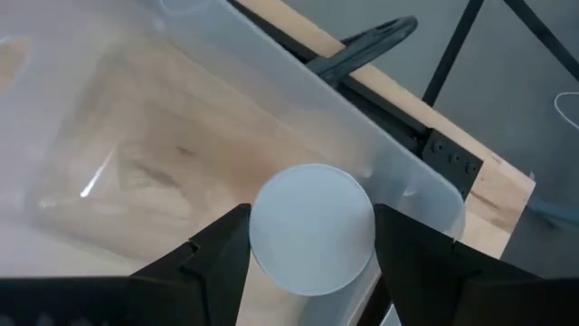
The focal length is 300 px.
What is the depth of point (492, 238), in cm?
27.9
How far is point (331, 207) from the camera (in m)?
0.101
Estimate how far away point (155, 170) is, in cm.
16.9
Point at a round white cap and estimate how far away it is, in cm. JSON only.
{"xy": [311, 240], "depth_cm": 9.9}
